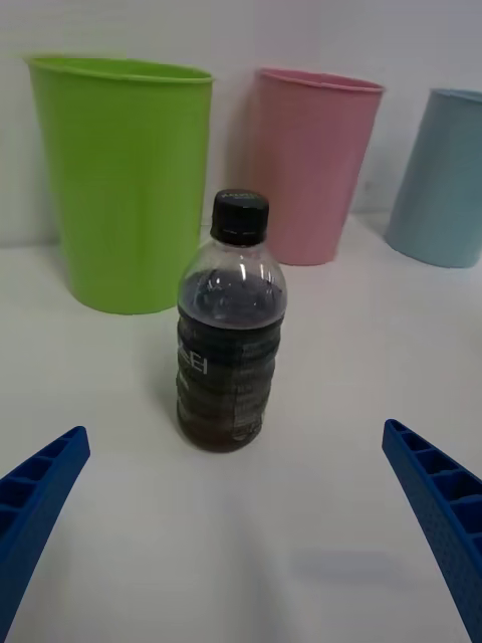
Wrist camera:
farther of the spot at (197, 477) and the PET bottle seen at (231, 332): the spot at (197, 477)
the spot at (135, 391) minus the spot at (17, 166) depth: -13.9 cm
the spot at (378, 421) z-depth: 32.3 cm
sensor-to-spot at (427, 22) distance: 58.7 cm
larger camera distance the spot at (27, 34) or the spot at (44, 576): the spot at (27, 34)
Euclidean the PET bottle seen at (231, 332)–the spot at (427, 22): 64.7 cm
